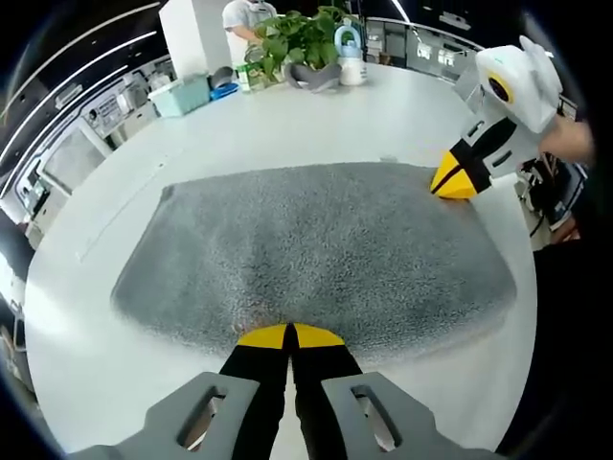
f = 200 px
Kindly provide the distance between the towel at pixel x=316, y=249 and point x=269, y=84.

0.643 m

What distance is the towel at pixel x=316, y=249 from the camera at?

0.143 m

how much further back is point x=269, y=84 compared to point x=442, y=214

0.381 m

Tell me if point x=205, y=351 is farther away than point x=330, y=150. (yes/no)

no

